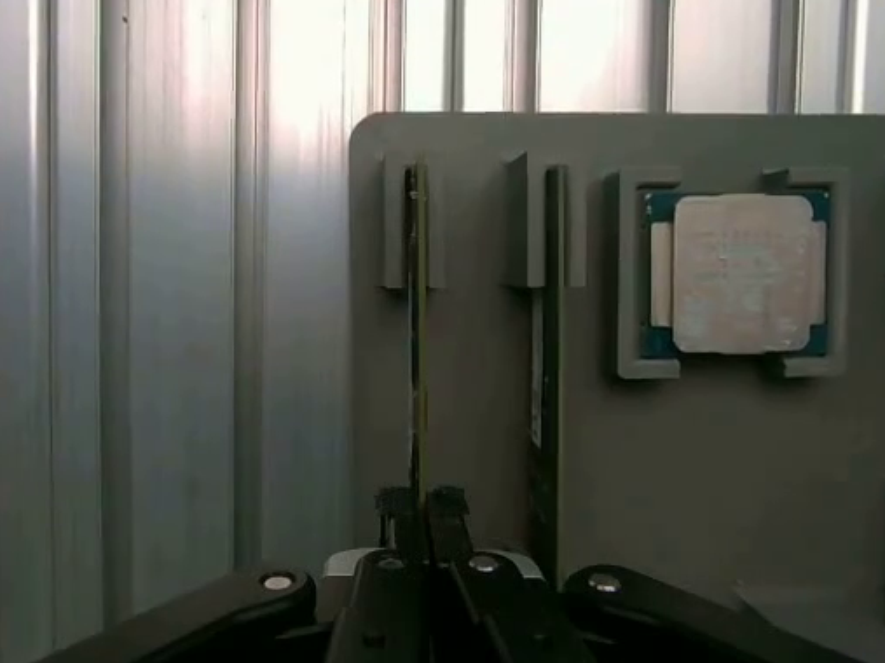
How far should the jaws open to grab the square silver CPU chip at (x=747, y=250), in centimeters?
4.3cm

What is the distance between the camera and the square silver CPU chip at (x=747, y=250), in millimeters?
184mm

